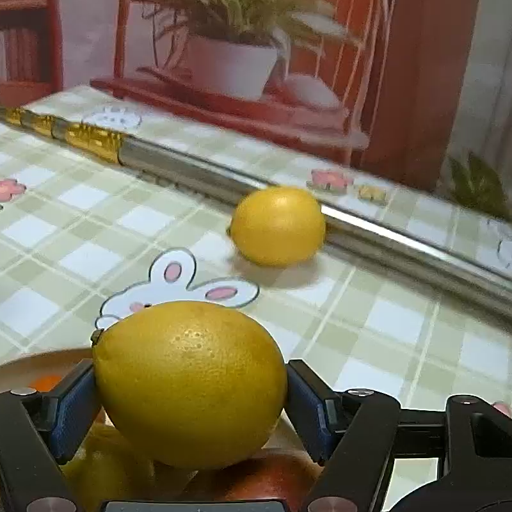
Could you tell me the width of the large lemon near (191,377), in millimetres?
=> 53 millimetres
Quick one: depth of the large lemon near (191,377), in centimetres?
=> 12.1 centimetres
